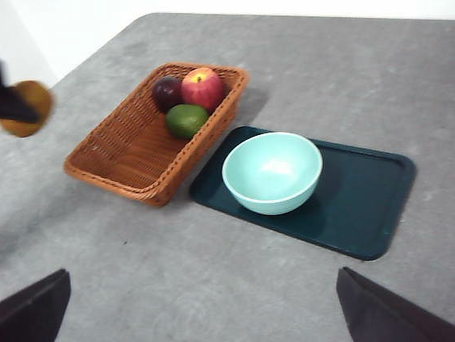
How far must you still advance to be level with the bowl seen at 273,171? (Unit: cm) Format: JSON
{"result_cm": 37}
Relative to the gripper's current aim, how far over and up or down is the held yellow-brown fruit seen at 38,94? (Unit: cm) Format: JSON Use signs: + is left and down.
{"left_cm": 19, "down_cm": -2}
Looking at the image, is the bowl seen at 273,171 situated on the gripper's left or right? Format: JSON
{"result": "right"}
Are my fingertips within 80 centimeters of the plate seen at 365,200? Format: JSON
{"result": true}
